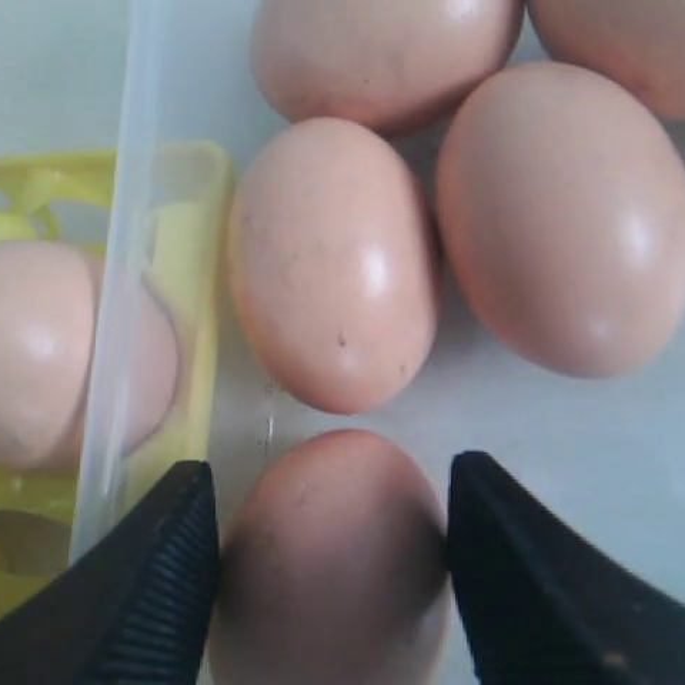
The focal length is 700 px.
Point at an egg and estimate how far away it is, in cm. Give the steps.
Pixel: (570, 206)
Edges: (568, 66), (568, 374)
Size in the image = 374 − 66 = 308 px
Physical size ≈ 5.3 cm
Distance = focal length × physical size ÷ size in the image = 700 × 5.3 ÷ 308 = 12.0 cm
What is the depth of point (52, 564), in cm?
15.6
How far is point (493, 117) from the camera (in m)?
0.121
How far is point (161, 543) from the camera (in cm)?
8.9
